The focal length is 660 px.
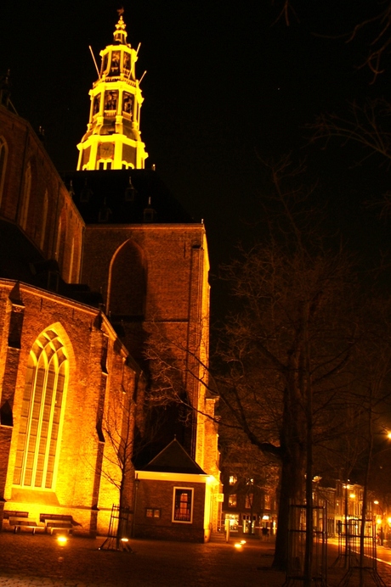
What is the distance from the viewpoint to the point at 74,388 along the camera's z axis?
1018 inches

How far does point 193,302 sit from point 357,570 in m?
19.9

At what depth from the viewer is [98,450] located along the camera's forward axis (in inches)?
990

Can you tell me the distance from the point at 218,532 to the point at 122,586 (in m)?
34.4

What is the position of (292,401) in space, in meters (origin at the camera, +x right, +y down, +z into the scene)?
(2.54, 2.83, 17.17)

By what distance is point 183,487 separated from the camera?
101ft

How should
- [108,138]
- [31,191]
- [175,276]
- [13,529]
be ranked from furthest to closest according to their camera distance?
[108,138]
[175,276]
[31,191]
[13,529]

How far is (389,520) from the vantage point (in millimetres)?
76438

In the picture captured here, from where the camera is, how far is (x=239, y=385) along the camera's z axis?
22.7 meters

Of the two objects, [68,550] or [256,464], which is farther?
[256,464]

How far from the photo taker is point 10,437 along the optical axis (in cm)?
2223

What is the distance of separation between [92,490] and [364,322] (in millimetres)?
13186

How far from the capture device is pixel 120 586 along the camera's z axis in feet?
37.5

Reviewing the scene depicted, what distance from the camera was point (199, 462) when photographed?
118 feet

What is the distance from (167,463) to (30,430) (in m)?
9.14

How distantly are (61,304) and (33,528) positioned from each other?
8.20 m

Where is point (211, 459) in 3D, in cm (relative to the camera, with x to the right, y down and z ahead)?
(97, 1021, 4047)

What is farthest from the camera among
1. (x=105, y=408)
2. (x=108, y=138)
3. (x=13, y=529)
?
(x=108, y=138)

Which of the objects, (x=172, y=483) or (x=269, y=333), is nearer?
(x=269, y=333)

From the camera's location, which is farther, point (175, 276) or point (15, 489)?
point (175, 276)

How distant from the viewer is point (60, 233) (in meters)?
36.4

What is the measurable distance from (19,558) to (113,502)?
13562mm

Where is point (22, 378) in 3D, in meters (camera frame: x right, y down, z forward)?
(-6.29, 3.11, 23.97)
